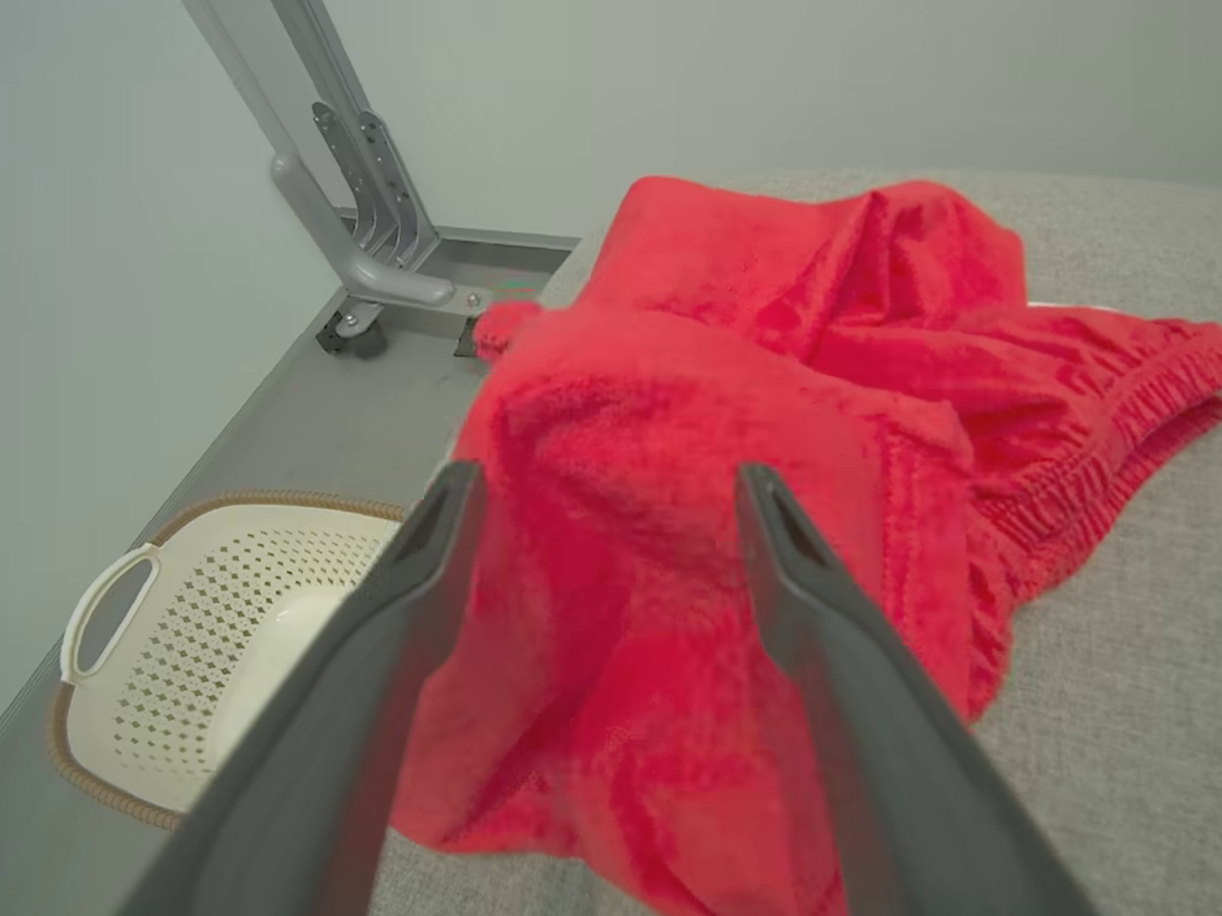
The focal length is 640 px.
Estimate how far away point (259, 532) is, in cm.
54.1
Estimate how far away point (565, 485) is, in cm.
12.4
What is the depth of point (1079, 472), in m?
0.147
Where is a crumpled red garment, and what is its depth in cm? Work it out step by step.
Position in the image: (799, 327)
Edges: (500, 851), (974, 206)
Apparent size = √((974 - 500)² + (851 - 206)²) = 800 px
Real size ≈ 24.1 cm
Depth = focal length × real size / apparent size = 640 × 24.1 / 800 = 19.3 cm
